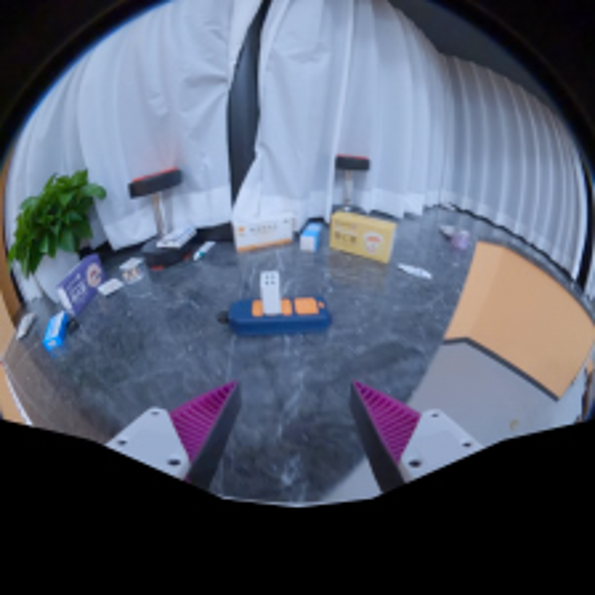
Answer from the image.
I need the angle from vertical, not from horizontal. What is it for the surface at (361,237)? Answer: around 2 deg
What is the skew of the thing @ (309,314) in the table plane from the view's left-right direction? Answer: around 4 deg
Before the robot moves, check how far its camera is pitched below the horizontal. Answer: around 36 deg
